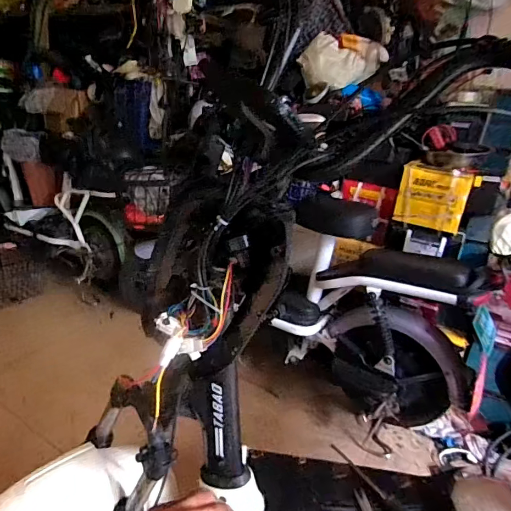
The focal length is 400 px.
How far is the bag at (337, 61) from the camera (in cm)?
155.0
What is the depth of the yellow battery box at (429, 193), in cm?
126.3
